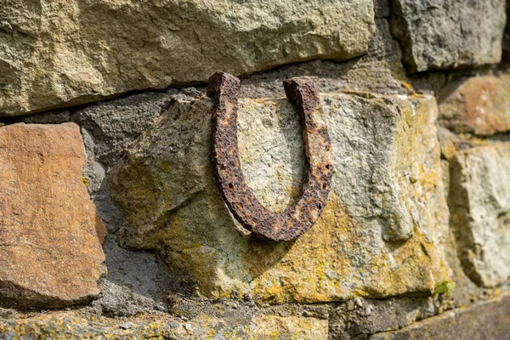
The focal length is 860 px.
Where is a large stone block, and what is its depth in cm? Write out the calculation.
Location: (350, 226)
Edges: (113, 195), (444, 203)
Apparent span = √((444 − 113)² + (203 − 195)²) = 331 px
Real span ≈ 27.6 cm
Distance from the camera = focal length × real span ÷ apparent span = 860 × 27.6 ÷ 331 = 71.7 cm
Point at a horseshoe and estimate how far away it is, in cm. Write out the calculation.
Location: (234, 171)
Edges: (229, 74), (297, 235)
Apparent span = √((297 − 229)² + (235 − 74)²) = 175 px
Real span ≈ 13.8 cm
Distance from the camera = focal length × real span ÷ apparent span = 860 × 13.8 ÷ 175 = 67.8 cm
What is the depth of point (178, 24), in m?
0.707
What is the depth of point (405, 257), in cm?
76.2
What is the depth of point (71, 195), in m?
0.685
